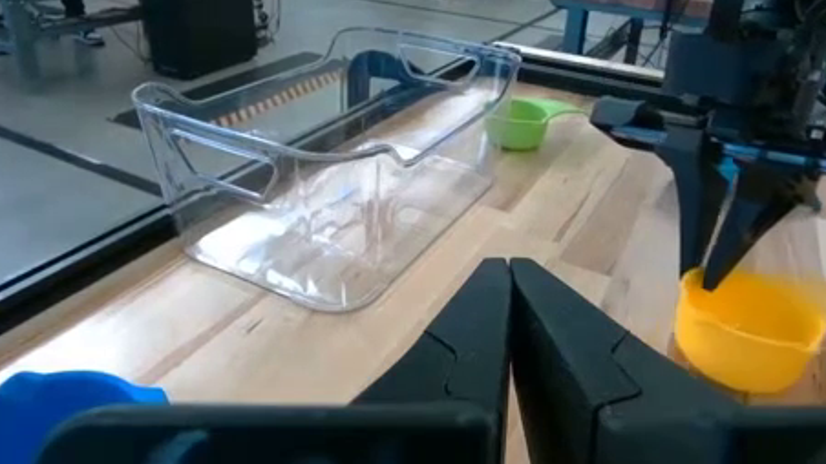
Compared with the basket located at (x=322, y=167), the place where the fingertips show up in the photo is lower.
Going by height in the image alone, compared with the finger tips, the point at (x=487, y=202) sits higher.
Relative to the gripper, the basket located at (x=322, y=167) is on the left.
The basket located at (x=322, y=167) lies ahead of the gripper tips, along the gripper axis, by 19.5 cm.
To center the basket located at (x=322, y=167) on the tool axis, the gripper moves 8.2 cm to the left and 4.1 cm down.
